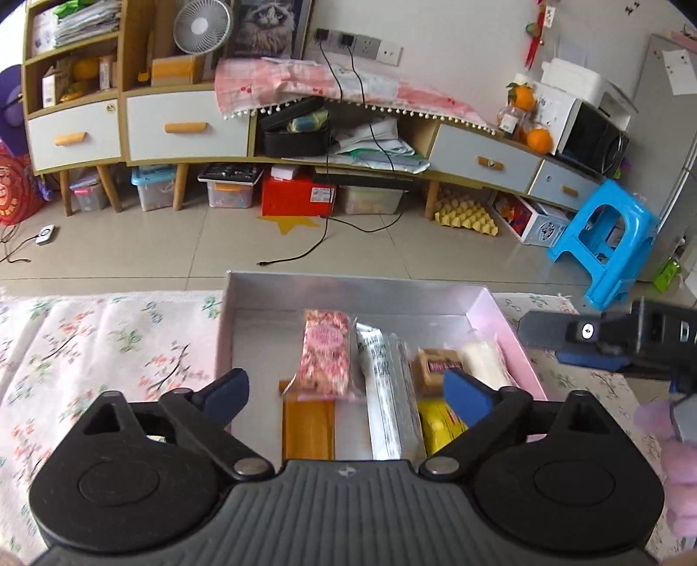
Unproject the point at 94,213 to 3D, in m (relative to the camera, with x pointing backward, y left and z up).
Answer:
(-0.716, 0.742, 0.236)

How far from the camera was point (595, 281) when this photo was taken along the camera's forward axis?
2.710 ft

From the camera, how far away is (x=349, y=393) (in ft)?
0.571

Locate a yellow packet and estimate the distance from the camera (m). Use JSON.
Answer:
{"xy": [438, 424], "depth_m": 0.171}

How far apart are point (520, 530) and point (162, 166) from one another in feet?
3.017

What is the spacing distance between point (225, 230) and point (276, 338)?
63.4 centimetres

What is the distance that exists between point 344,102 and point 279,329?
63.1cm

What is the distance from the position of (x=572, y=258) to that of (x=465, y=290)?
3.752ft

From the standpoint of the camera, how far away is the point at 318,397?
0.172 m

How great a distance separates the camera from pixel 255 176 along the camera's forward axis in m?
0.737

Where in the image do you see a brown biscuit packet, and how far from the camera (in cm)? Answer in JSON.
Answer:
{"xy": [435, 365], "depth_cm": 20.2}

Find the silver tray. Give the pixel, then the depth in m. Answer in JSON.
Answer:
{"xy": [348, 289], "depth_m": 0.229}

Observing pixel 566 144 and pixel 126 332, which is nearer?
pixel 126 332

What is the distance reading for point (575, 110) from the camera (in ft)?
2.151

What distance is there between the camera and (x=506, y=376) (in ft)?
0.662

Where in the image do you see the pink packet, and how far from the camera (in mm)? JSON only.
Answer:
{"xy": [326, 355], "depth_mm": 181}

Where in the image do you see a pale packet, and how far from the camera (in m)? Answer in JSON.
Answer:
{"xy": [483, 361], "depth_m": 0.214}

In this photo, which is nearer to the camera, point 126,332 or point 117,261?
point 126,332

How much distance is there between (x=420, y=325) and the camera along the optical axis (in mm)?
252

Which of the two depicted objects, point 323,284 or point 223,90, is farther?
point 223,90

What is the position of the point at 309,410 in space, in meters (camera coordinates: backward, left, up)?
(-0.173, 0.021, -0.065)

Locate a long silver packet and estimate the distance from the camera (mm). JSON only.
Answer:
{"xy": [385, 392], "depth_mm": 174}

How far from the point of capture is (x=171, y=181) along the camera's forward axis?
0.726m
